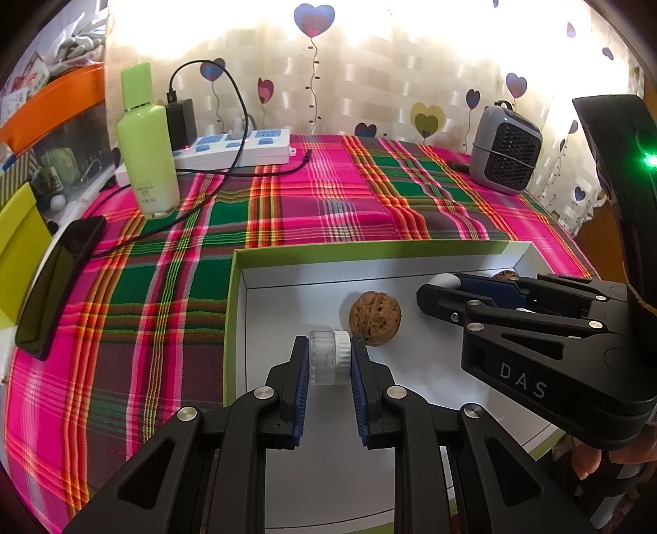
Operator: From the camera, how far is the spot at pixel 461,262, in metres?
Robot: 0.174 metres from the camera.
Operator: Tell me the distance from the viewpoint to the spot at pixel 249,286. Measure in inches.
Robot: It's roughly 6.1 inches from the lens.
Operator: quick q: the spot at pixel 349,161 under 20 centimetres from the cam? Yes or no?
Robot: no
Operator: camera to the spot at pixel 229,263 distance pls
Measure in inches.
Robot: Looks like 6.8 inches.
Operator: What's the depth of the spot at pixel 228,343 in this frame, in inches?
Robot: 3.9 inches, roughly.
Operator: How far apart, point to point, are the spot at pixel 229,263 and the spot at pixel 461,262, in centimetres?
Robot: ~17.3 centimetres
